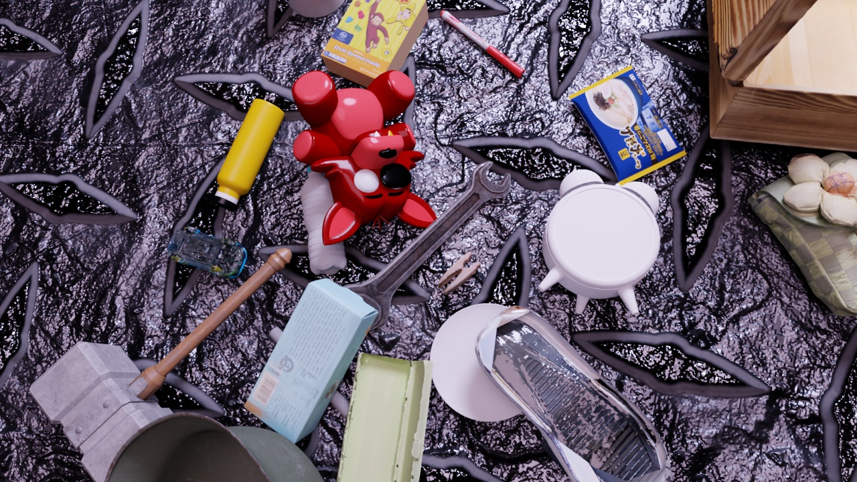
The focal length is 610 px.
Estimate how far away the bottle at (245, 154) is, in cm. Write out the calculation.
Opposite edges: (270, 102), (222, 206)
Physical size ≈ 14.7 cm
Size in the image = √((270 − 222)² + (206 − 102)²) = 115 px
Distance = focal length × physical size ÷ size in the image = 610 × 14.7 ÷ 115 = 78.0 cm
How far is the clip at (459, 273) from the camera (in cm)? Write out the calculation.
Opposite edges: (443, 293), (477, 261)
Physical size ≈ 5.7 cm
Size in the image = √((477 − 443)² + (293 − 261)²) = 47 px
Distance = focal length × physical size ÷ size in the image = 610 × 5.7 ÷ 47 = 74.0 cm
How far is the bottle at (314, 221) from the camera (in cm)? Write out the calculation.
Opposite edges: (315, 172), (329, 275)
Physical size ≈ 12.8 cm
Size in the image = √((329 − 315)² + (275 − 172)²) = 104 px
Distance = focal length × physical size ÷ size in the image = 610 × 12.8 ÷ 104 = 75.1 cm
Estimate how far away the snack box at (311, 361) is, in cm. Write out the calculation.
Opposite edges: (349, 289), (271, 427)
Physical size ≈ 17.9 cm
Size in the image = √((349 − 271)² + (427 − 289)²) = 159 px
Distance = focal length × physical size ÷ size in the image = 610 × 17.9 ÷ 159 = 68.7 cm
